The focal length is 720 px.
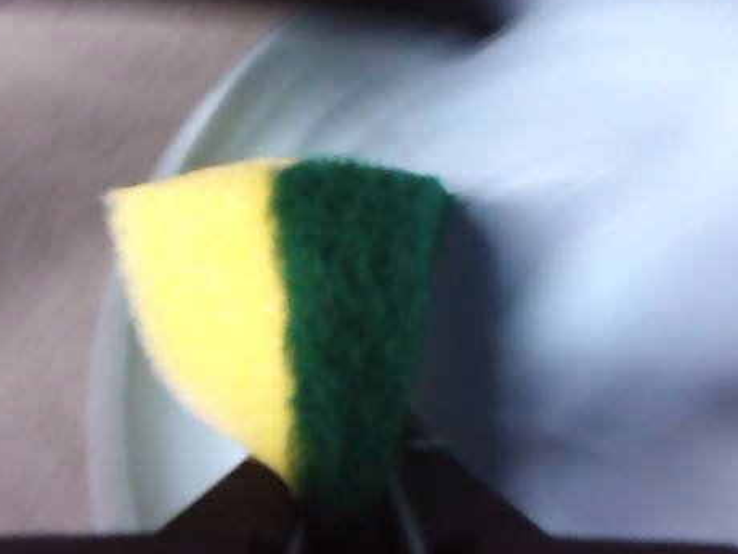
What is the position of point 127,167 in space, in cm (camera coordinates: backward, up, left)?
(-30.4, 4.6, 10.3)

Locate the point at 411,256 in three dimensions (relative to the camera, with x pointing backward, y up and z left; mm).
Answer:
(-90, 3, -5)

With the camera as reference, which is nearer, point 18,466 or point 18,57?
point 18,466

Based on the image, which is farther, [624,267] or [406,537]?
[624,267]

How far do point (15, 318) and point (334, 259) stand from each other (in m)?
0.26

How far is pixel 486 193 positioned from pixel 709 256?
0.203 feet

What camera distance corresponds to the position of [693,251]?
0.20 meters

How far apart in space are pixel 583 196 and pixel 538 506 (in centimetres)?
8.7

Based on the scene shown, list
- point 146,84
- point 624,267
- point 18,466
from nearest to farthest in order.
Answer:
point 624,267, point 18,466, point 146,84

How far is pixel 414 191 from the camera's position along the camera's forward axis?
9.1 centimetres

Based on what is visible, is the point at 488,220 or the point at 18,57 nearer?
the point at 488,220

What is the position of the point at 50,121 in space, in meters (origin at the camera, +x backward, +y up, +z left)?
(-0.326, 0.071, 0.145)

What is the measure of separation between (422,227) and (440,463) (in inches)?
1.28

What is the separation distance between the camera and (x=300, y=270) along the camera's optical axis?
84 mm

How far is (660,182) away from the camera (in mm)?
202

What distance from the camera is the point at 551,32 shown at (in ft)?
0.68

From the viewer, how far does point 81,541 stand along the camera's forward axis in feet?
0.19

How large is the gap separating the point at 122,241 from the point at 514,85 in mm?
130

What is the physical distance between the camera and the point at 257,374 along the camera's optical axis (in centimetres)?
9.1

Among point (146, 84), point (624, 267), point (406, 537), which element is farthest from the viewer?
point (146, 84)

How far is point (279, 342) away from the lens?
86mm

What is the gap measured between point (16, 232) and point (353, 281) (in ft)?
0.90

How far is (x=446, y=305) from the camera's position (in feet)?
0.70
